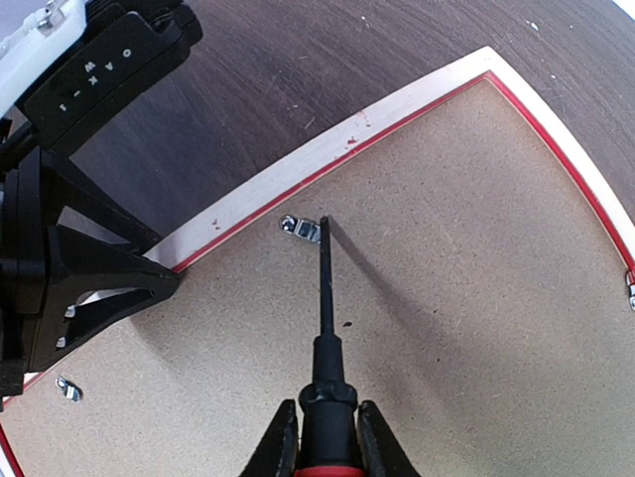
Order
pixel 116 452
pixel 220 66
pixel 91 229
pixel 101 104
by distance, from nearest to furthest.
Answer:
1. pixel 101 104
2. pixel 116 452
3. pixel 91 229
4. pixel 220 66

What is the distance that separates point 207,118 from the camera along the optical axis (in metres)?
0.19

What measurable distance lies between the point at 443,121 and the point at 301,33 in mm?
115

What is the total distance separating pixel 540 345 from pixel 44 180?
0.754 feet

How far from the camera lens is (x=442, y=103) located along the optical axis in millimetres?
169

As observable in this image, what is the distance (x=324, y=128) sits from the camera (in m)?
0.18

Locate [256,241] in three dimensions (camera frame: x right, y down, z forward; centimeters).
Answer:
(-3.1, 0.3, 15.8)

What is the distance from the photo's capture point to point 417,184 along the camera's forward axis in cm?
15.9

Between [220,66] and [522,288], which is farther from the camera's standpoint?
[220,66]

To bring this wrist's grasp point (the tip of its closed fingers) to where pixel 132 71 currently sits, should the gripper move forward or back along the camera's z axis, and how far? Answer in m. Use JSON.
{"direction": "back", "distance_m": 0.028}

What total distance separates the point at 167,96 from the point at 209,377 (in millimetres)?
175

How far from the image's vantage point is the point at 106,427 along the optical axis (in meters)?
0.14

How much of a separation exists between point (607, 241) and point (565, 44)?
16.8cm

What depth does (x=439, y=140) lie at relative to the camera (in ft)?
0.54

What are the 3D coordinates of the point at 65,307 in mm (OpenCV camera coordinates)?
(-84, 23, 86)

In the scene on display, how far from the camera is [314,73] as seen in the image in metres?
0.19

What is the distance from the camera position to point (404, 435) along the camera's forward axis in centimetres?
13.2

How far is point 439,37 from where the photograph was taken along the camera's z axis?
19.4 cm

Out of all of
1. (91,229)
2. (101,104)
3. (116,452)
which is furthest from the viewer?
(91,229)

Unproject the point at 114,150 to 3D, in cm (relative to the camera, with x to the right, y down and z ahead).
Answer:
(-13.8, -5.7, 18.9)

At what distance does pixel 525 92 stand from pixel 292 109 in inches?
5.47

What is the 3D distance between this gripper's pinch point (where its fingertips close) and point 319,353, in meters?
0.02

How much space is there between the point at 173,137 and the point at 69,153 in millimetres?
125

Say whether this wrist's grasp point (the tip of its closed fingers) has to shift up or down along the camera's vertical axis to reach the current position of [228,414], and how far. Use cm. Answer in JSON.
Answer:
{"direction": "down", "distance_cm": 2.9}

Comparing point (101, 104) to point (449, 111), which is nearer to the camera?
point (101, 104)

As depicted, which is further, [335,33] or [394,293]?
[335,33]

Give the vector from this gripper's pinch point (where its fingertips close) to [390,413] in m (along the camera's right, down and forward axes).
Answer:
(0.029, 0.025, 0.043)
